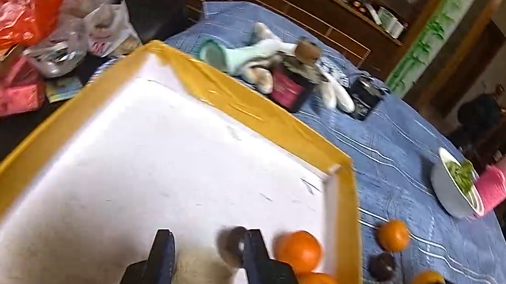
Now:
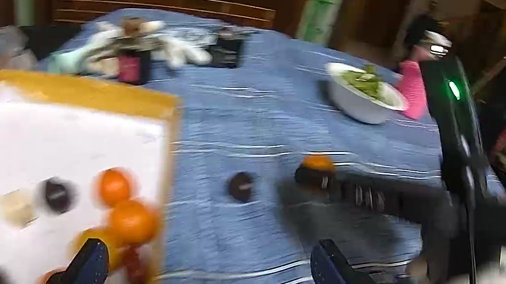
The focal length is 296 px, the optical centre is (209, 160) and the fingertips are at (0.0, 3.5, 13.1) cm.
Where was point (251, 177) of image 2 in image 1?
[394, 260]
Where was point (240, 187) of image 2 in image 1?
[386, 267]
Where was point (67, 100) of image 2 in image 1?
[230, 110]
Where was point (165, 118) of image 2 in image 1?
[328, 172]
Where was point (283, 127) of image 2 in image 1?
[406, 208]
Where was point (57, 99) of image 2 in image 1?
[218, 104]
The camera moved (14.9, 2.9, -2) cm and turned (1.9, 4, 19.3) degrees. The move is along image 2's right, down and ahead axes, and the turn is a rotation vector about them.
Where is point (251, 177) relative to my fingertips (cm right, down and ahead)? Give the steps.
In image 1: (394, 260)
Lens distortion: too large to triangulate
Depth by eye ~ 26.9 cm
Right of the camera = (x - centre x) * depth / focal length = (251 - 209) * 26.9 / 296 = 3.8 cm
Down from the camera = (y - centre y) * depth / focal length = (177 - 160) * 26.9 / 296 = 1.5 cm
Offset = (right, down, depth) - fingertips = (3.8, 1.5, 26.9) - (0.0, 3.5, 13.1) = (3.8, -2.0, 13.8) cm
Is that point where the fingertips would close? no
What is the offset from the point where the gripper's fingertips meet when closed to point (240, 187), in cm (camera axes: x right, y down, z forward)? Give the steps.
In image 1: (386, 267)
Lens distortion: too large to triangulate
Depth by eye ~ 26.1 cm
Right of the camera = (x - centre x) * depth / focal length = (240 - 209) * 26.1 / 296 = 2.7 cm
Down from the camera = (y - centre y) * depth / focal length = (187 - 160) * 26.1 / 296 = 2.4 cm
Offset = (right, down, depth) - fingertips = (2.7, 2.4, 26.1) - (0.0, 3.5, 13.1) = (2.7, -1.1, 13.0) cm
Is that point where the fingertips would close? no
